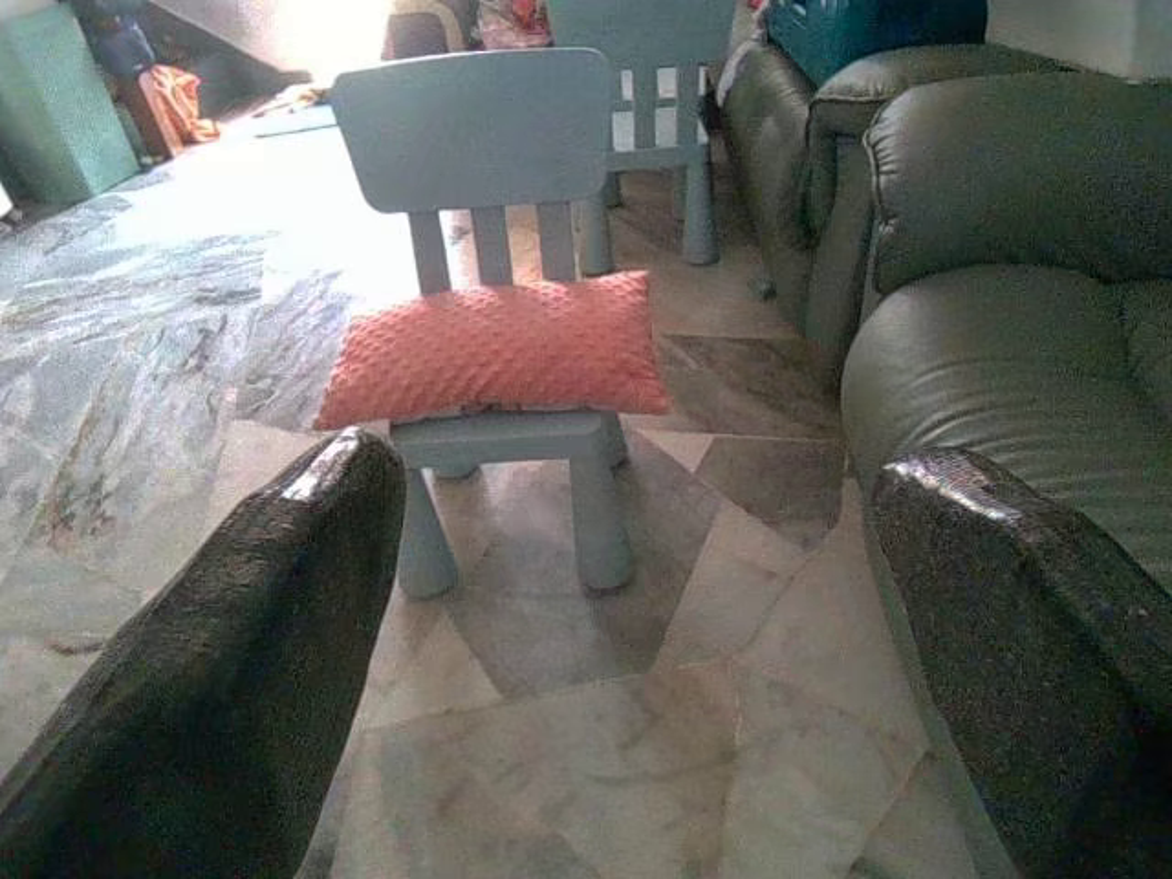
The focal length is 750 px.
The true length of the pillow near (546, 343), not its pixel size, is 40 cm.
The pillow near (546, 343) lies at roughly 90 cm from the camera.
